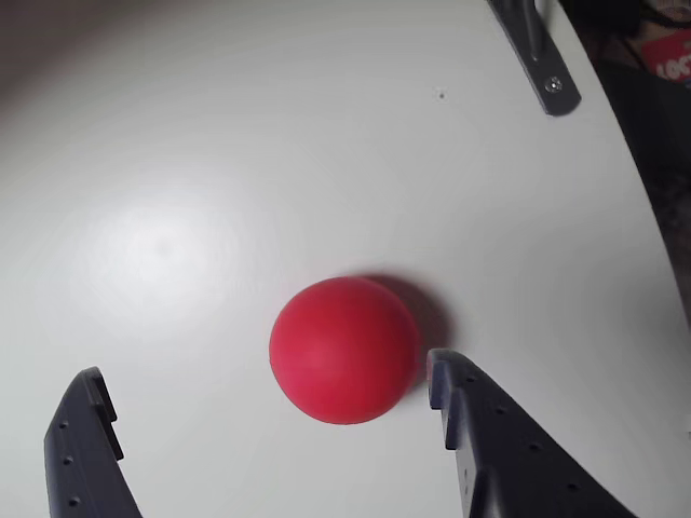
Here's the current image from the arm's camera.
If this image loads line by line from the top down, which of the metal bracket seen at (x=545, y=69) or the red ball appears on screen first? The metal bracket
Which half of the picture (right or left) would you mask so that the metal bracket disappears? Right
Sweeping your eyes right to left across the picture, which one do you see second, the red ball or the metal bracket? The red ball
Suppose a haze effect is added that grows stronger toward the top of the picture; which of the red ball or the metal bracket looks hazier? The metal bracket
